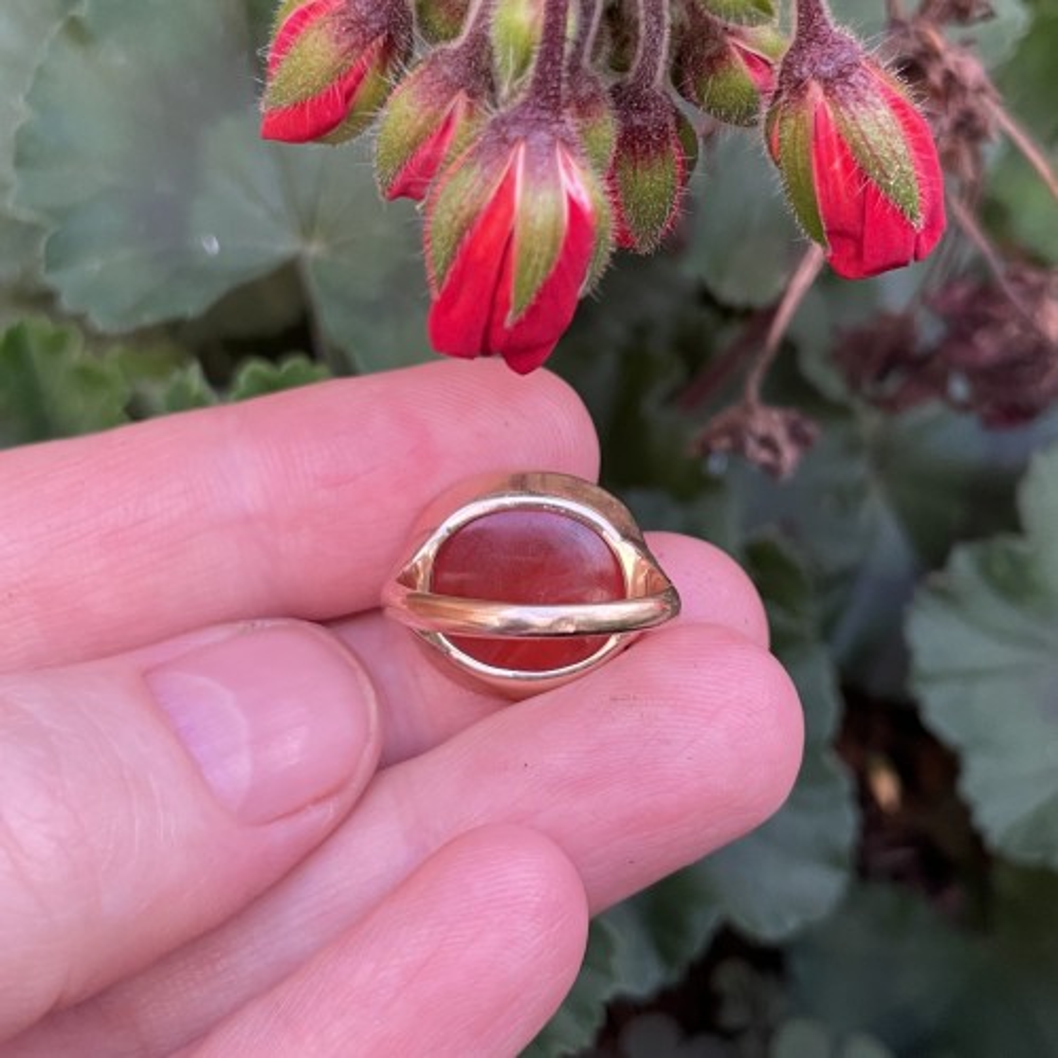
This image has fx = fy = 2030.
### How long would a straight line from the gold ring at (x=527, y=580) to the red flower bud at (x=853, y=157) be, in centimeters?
I get 4.1 cm.

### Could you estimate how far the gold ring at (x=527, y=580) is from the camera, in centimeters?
About 15.2 cm from the camera.

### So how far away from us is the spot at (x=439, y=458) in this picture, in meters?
Close to 0.163 m.

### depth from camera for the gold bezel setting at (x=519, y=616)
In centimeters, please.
About 14.3 cm from the camera.

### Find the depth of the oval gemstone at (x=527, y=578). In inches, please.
Maybe 6.0 in.

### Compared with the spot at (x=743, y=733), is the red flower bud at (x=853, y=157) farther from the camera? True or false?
false

